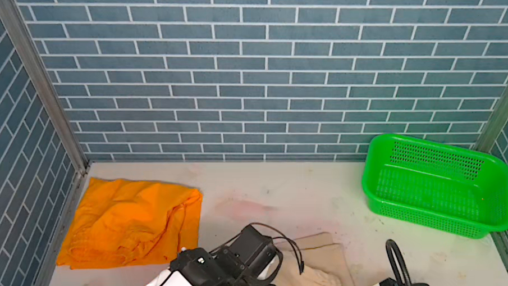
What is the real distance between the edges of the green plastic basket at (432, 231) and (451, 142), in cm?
28.3
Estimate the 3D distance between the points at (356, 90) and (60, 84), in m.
0.779
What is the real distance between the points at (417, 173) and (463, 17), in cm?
43.8
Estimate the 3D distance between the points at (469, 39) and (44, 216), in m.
1.158
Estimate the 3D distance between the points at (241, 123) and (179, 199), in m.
0.281
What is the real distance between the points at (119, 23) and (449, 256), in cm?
97.8
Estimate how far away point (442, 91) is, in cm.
110.1
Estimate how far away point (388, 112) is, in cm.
115.2
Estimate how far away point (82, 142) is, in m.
1.242
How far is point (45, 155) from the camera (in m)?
1.100
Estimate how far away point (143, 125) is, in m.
1.187
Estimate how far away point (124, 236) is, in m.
1.015
